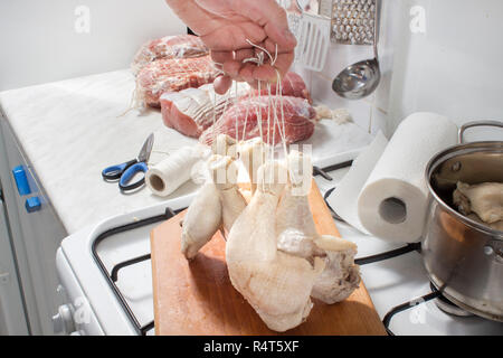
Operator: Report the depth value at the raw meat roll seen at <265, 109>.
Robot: roughly 123.6cm
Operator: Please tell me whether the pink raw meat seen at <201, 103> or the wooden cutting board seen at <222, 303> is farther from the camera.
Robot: the pink raw meat
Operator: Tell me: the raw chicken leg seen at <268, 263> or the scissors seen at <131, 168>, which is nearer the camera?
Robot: the raw chicken leg
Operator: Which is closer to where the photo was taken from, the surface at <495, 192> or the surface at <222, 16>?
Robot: the surface at <495, 192>
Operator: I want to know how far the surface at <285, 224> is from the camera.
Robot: roughly 81.9cm
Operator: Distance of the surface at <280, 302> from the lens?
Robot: roughly 79.7cm
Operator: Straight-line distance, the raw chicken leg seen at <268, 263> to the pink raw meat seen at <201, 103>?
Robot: roughly 57.2cm
